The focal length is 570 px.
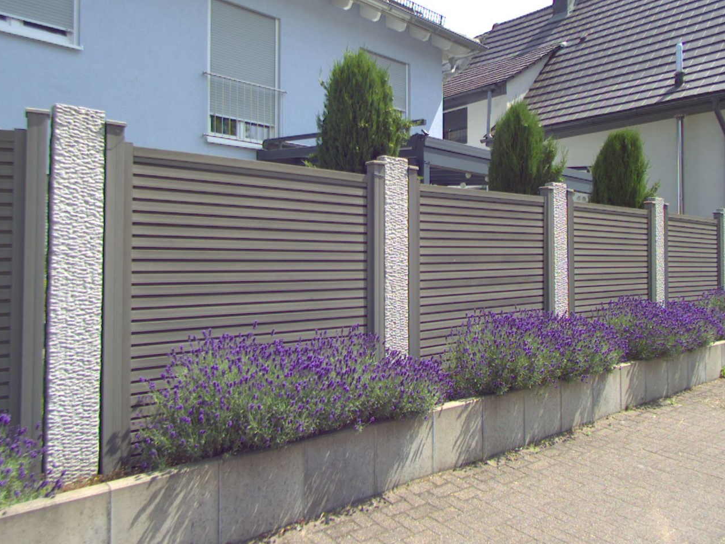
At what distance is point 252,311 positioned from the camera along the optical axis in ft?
12.0

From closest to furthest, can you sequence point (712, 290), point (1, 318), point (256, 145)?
point (1, 318) → point (712, 290) → point (256, 145)

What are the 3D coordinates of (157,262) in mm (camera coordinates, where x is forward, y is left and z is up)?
(3243, 1177, 52)

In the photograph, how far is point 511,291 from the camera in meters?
5.34

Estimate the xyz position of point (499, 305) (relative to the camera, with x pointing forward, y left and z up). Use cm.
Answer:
(529, -126, -29)

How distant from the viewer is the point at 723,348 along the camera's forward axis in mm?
6865

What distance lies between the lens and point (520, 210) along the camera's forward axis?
542 centimetres

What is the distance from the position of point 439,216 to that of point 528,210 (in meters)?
1.28

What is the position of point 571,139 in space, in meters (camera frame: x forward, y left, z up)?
(14.02, -5.18, 3.18)

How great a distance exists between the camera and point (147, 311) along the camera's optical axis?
320cm

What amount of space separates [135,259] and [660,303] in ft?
18.7

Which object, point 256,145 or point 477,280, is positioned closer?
point 477,280

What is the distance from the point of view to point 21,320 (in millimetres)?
2821

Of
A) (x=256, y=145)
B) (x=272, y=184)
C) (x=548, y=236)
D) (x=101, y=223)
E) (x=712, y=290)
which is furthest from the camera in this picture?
(x=256, y=145)

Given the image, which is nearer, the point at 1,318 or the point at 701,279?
the point at 1,318

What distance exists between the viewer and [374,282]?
4282 mm

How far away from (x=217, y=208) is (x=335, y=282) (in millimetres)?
1029

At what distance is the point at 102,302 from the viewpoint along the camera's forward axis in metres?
3.03

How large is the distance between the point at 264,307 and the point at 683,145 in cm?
1132

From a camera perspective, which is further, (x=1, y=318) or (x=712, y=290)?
(x=712, y=290)

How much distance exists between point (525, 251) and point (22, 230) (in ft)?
13.9

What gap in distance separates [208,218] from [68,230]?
31.1 inches

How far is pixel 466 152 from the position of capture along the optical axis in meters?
7.04
